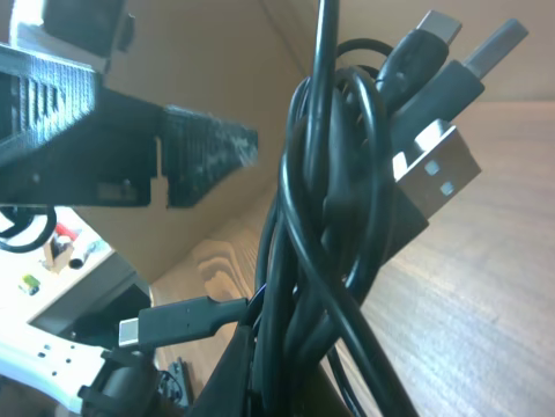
> What's the distance from my viewpoint to the point at <434, 280>? Use cm. Leave out the unit.
48.0
> Range to the point at <213, 126>? Use cm. Leave out the unit.
22.5
> How far does the point at <522, 228> lie from the point of view of this shot? Use cm. Leave out the unit.
46.2
